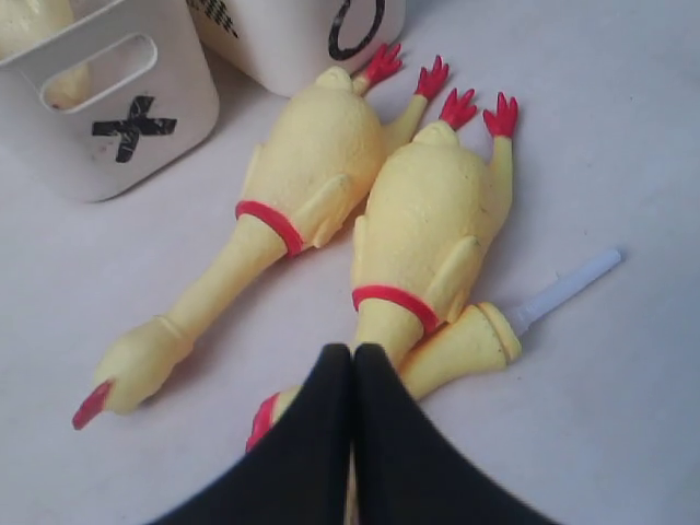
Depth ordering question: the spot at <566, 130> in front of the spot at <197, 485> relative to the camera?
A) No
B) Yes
A

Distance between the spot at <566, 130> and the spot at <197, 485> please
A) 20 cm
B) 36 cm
B

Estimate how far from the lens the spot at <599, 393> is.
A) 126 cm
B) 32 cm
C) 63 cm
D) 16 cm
B

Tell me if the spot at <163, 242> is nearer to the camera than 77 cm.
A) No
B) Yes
B

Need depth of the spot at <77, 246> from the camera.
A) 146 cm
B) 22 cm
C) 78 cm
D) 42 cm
D

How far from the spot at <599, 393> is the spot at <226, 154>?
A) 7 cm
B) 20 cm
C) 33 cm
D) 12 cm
C

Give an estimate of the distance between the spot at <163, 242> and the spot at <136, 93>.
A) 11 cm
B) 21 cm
A

